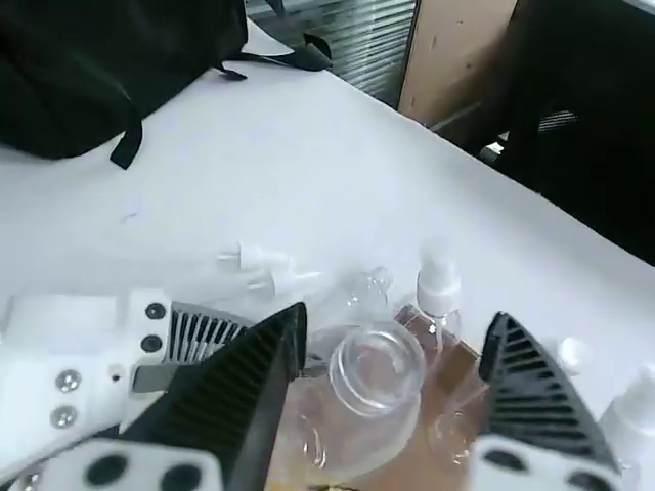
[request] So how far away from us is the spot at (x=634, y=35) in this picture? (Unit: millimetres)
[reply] It's 418 millimetres away.
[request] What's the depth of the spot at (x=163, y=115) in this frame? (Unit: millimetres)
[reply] Roughly 517 millimetres.
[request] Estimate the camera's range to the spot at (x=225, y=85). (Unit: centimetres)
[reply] About 57.1 centimetres.
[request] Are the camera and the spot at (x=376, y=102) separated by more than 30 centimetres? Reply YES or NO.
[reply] YES
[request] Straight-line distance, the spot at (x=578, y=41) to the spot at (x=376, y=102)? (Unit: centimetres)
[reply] 22.2 centimetres or so.
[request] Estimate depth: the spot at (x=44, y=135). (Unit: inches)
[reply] Somewhere near 17.1 inches.
